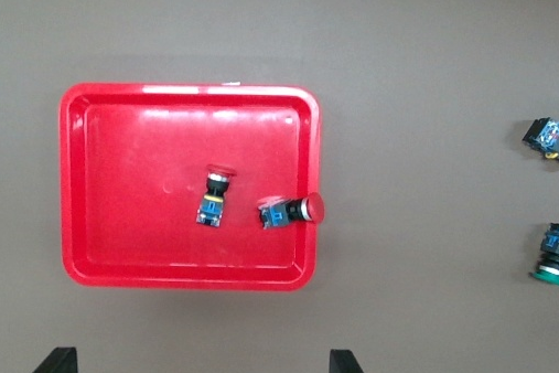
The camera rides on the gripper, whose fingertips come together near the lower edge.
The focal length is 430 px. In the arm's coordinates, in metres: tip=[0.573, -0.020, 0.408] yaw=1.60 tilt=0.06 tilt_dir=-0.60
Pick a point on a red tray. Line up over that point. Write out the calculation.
Red tray: at (138, 142)
Spot straight below the gripper: (234, 201)
Offset right in the image ≈ -0.128 m
Offset up in the image ≈ 0.082 m
Image right, in the arm's axes = (cos(yaw), sin(yaw)) = (cos(1.60), sin(1.60)) = (-0.029, 1.000)
Image up, in the arm's axes = (-sin(yaw), cos(yaw)) = (-1.000, -0.029)
Move = offset right × image right + offset up × image up = -0.128 × (-0.029, 1.000) + 0.082 × (-1.000, -0.029) = (-0.078, -0.130) m
New position = tip + move = (0.573, -0.020) + (-0.078, -0.130) = (0.495, -0.150) m
Distance to move = √((-0.078)² + (-0.130)²) = 0.152 m
Lined up before the move (within 0.02 m)? 0.152 ≥ 0.02, so no
